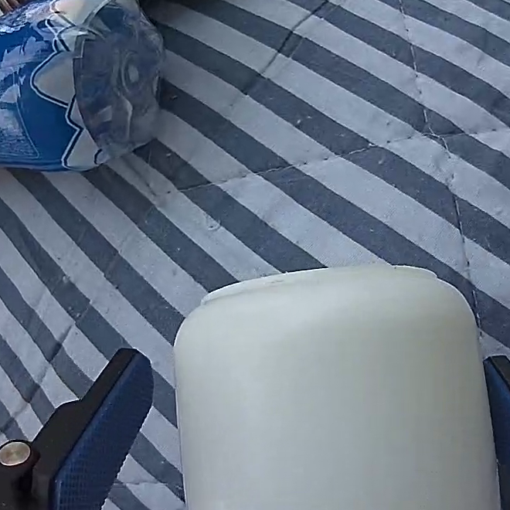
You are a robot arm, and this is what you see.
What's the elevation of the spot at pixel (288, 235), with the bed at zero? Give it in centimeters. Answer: Roughly 0.0cm
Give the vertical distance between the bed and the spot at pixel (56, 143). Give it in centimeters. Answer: Roughly 4.0cm
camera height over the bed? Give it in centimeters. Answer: Roughly 14.6cm
